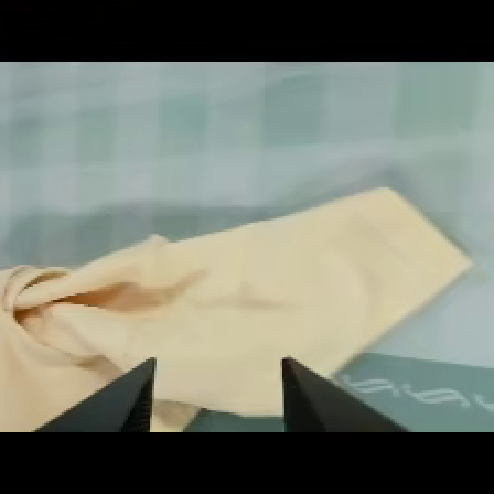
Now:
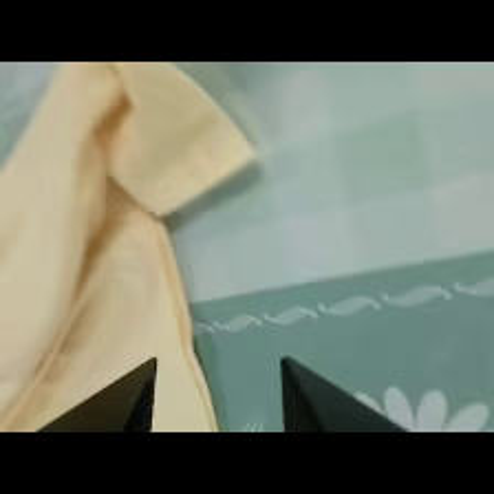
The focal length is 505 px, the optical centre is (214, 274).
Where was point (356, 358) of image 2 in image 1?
out of view
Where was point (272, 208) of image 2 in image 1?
out of view
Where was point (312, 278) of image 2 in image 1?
out of view
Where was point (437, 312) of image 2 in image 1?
out of view
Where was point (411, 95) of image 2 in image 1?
out of view
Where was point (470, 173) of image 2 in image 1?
out of view
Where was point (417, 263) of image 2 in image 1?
out of view
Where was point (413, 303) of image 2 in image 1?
out of view
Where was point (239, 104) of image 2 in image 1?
out of view
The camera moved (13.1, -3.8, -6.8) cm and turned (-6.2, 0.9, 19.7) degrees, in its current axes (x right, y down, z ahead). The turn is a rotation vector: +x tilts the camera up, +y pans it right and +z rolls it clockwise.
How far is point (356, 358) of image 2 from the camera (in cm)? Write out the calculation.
Same point in image 1: out of view, so can't triangulate
Estimated depth ≈ 30.4 cm
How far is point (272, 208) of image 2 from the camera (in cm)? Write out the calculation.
Same point in image 1: out of view, so can't triangulate
Estimated depth ≈ 29.5 cm
